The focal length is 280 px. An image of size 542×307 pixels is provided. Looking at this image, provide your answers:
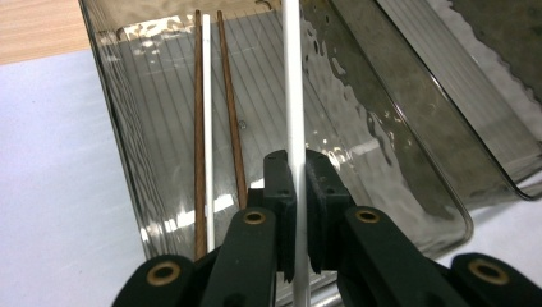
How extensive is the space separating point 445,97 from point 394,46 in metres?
0.05

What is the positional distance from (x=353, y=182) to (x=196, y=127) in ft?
0.43

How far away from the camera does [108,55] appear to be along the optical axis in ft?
0.58

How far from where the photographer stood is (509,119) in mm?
268

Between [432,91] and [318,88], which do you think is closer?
[432,91]

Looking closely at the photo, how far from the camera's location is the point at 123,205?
0.635ft

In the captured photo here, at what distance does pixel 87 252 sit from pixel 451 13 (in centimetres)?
41.0

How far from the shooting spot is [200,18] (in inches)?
10.07

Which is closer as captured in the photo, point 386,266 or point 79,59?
point 386,266

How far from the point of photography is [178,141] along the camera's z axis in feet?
0.70

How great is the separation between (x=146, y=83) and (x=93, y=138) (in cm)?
5.9

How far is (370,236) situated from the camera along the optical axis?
0.06 meters

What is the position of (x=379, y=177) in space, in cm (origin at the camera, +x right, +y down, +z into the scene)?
(9.0, 2.0, 22.7)

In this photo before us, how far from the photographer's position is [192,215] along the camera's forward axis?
193 millimetres

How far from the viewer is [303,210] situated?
9.2cm

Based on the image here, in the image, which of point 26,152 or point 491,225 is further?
point 491,225

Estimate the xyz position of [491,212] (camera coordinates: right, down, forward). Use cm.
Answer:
(18.7, 5.0, 23.1)

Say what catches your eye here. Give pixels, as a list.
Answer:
- white chopstick (292,96)
